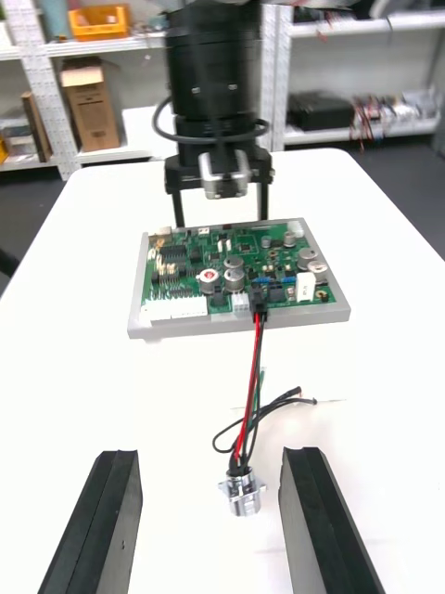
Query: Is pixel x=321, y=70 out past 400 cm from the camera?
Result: no
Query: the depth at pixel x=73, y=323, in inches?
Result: 20.5 in
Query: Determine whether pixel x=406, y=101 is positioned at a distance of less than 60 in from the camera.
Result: no
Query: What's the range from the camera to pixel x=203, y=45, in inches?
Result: 12.5 in
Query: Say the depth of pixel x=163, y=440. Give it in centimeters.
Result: 38.1 cm
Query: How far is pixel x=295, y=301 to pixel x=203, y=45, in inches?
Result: 9.5 in
